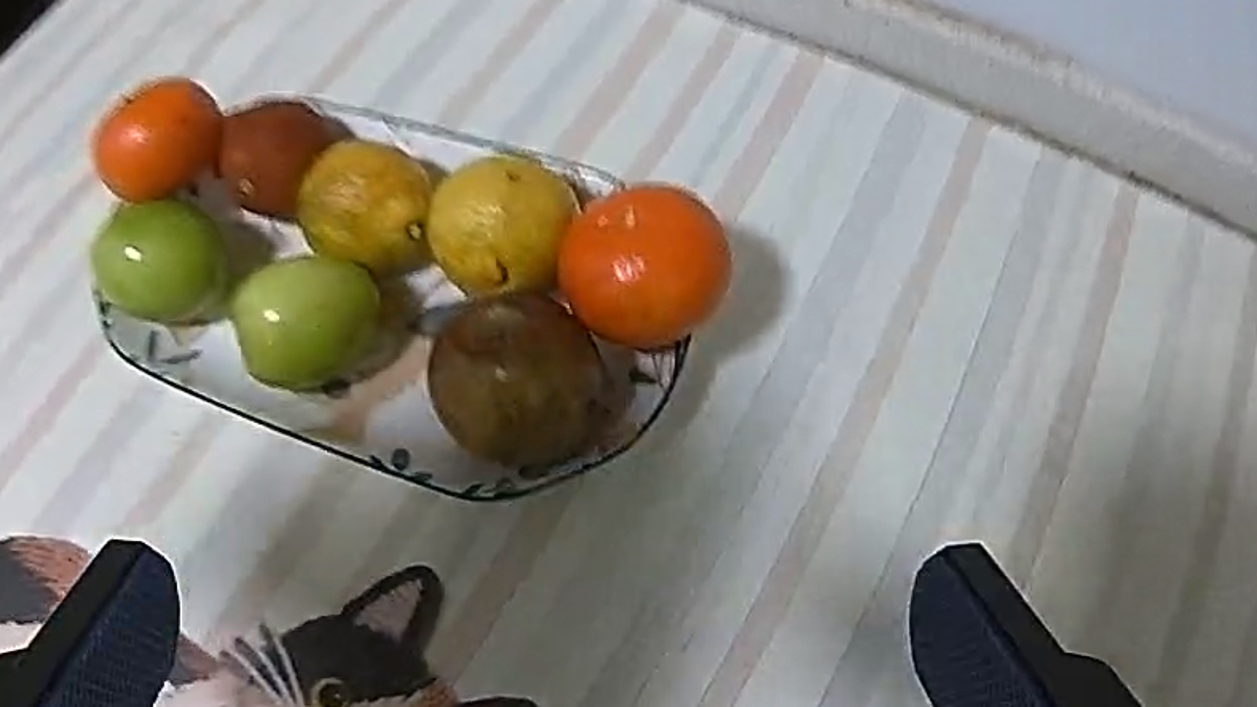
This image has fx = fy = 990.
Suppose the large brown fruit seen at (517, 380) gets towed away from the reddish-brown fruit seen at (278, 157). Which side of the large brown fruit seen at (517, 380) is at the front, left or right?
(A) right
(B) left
A
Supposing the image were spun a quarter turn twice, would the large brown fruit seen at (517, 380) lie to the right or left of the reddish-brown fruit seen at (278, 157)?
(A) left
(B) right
A
